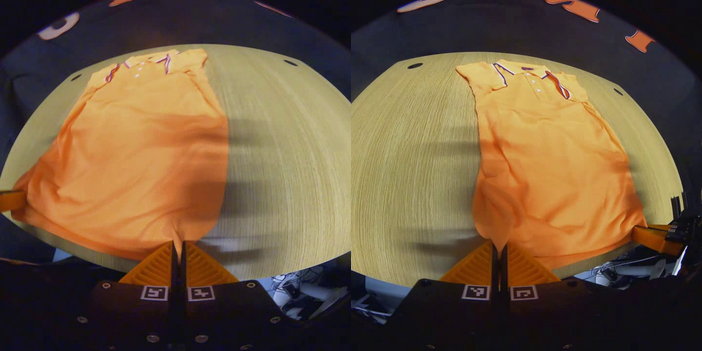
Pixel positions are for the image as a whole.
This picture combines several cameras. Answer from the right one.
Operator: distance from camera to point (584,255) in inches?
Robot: 6.9
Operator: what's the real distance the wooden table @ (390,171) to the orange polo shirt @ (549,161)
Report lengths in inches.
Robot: 9.5
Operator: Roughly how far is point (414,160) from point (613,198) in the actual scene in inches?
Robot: 12.3
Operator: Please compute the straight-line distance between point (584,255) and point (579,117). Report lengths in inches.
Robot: 11.5
